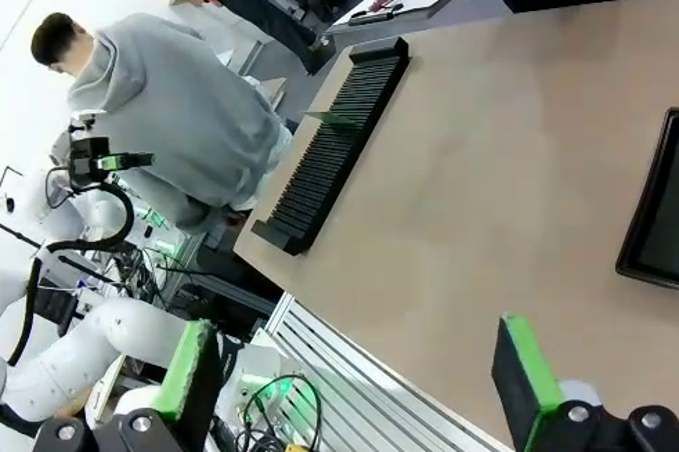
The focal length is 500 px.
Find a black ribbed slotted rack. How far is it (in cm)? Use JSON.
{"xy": [291, 230], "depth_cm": 95.5}
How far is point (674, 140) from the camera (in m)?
0.442
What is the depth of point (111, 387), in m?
1.921
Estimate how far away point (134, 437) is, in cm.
8.8
